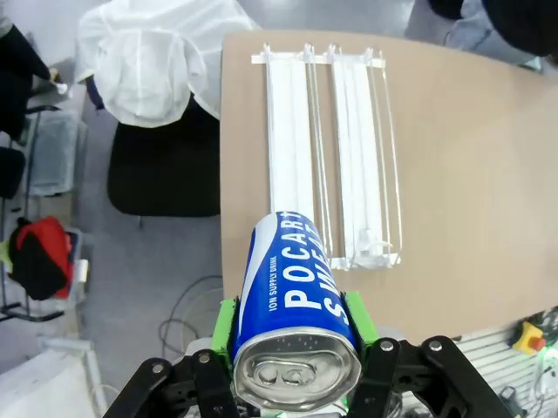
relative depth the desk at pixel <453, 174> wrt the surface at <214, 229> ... -874 millimeters
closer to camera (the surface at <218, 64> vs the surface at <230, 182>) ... The surface at <230, 182>
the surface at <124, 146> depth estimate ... 964 millimeters
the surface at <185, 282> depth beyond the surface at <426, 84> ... 855 millimeters
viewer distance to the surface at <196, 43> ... 705 millimeters
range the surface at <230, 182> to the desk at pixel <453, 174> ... 410 millimeters
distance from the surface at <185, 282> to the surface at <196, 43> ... 1032 millimeters
